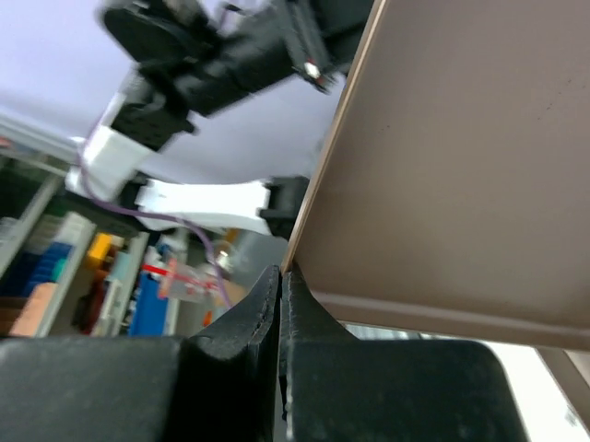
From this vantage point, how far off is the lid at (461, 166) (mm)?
152 millimeters
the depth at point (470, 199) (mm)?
164 millimeters
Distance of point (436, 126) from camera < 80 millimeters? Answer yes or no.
No
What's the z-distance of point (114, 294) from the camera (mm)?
2109 millimeters
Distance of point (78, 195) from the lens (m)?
0.492 meters
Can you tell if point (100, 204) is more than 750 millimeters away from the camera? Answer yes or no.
No
